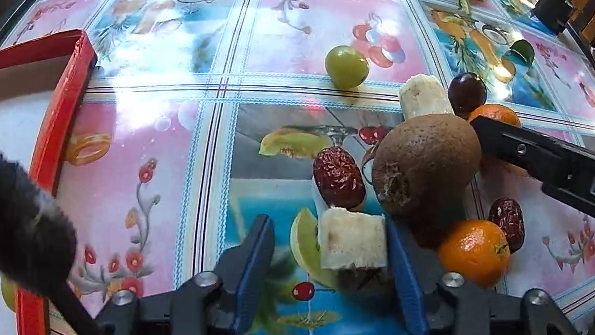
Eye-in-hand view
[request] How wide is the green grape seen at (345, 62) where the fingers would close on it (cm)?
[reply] 2.2cm
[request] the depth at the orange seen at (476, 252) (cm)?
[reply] 10.5cm
